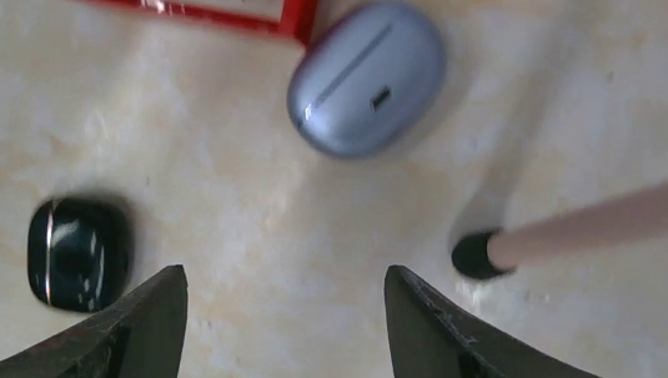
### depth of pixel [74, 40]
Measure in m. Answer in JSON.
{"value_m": 0.234}

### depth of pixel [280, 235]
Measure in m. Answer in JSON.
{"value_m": 0.234}

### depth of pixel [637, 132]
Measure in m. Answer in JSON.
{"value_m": 0.213}

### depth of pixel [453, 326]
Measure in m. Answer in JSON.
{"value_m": 0.099}

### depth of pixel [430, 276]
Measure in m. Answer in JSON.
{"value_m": 0.229}

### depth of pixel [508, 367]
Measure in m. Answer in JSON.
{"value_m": 0.080}

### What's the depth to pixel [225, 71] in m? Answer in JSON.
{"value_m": 0.228}

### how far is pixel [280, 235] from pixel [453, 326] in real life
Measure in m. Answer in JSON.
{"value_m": 0.143}

